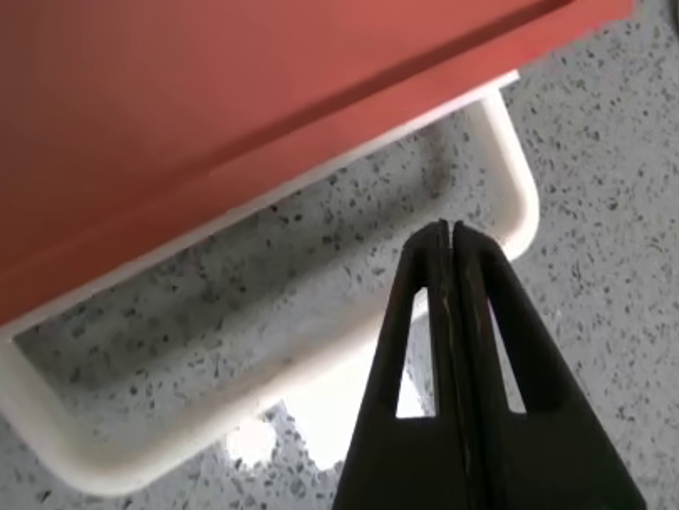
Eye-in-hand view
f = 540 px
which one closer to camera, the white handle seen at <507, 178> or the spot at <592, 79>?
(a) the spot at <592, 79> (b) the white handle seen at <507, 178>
b
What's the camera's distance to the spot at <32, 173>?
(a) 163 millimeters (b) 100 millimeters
b
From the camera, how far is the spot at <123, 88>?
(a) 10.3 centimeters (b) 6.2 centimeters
a
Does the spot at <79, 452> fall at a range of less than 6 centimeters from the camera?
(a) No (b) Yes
a
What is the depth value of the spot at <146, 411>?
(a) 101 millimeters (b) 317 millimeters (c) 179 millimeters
c
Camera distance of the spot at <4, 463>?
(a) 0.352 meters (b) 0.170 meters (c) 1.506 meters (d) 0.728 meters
b
